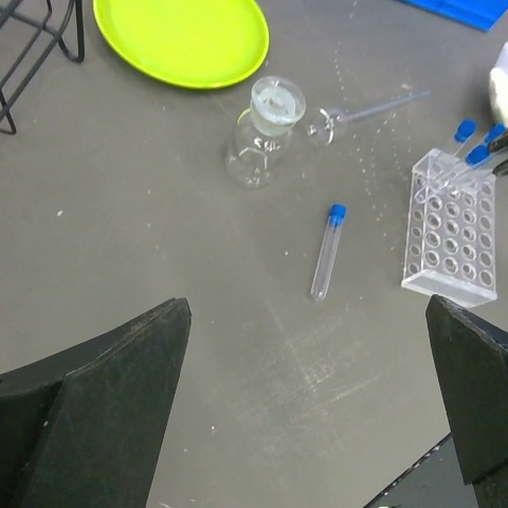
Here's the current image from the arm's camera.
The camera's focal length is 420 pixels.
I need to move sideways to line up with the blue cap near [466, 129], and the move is 13.0 centimetres right.
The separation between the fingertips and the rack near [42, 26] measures 34.7 centimetres.
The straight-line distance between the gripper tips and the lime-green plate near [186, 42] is 32.5 centimetres.
